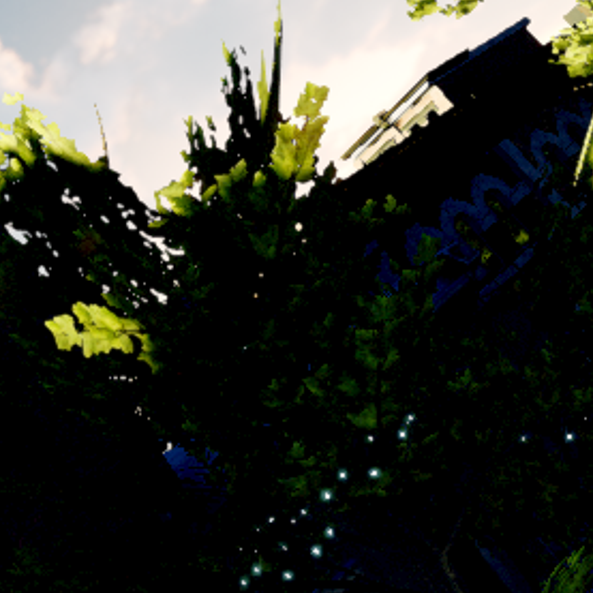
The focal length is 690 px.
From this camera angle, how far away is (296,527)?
17.7 ft

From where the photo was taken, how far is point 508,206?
13105mm

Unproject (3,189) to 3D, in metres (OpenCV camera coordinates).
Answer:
(-1.64, -0.60, 3.54)

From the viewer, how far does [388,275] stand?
1099 cm

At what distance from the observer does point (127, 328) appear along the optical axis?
263 centimetres

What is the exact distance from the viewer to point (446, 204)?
12257mm

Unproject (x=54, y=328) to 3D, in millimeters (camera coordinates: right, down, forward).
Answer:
(-836, 109, 2257)

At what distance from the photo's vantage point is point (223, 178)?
2701mm

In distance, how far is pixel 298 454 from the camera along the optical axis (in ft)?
11.4

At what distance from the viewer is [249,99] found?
5275mm

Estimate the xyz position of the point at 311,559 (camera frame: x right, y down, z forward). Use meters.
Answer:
(0.03, 1.74, 5.00)

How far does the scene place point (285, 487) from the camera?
359 centimetres
